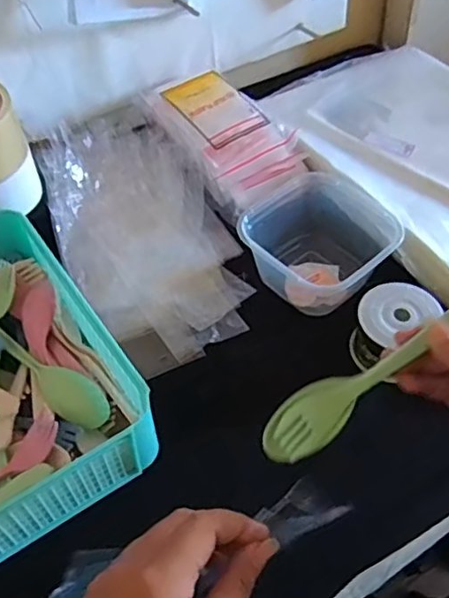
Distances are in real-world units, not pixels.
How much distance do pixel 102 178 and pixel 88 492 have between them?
1.034ft

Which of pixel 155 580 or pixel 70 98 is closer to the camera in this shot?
pixel 155 580

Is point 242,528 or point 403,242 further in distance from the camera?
point 403,242

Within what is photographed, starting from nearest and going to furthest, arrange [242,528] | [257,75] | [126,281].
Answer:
1. [242,528]
2. [126,281]
3. [257,75]

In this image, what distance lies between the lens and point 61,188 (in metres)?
0.588

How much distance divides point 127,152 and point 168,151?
1.64 inches

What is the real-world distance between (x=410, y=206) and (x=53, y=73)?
1.220 feet

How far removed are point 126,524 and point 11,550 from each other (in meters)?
0.157

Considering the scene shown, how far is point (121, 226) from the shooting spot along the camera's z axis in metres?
0.587

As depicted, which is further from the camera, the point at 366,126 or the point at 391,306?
the point at 366,126

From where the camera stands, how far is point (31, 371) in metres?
0.461

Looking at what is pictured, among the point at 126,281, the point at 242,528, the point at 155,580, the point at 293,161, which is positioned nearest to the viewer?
the point at 155,580

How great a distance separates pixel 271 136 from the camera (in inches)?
24.41

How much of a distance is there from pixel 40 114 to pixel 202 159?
0.174 m

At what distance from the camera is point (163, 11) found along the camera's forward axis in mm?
613

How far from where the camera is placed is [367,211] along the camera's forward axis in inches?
21.37

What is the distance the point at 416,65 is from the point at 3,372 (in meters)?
0.578

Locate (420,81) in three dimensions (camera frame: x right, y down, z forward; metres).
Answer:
(0.225, -0.250, 0.704)

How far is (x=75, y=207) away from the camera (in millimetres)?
586

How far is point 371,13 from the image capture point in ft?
2.658

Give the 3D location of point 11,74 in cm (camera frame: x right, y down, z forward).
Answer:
(-20.0, -21.1, 58.6)

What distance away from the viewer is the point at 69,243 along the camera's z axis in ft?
1.855

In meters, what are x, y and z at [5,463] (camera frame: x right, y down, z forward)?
(-0.154, 0.116, 0.425)
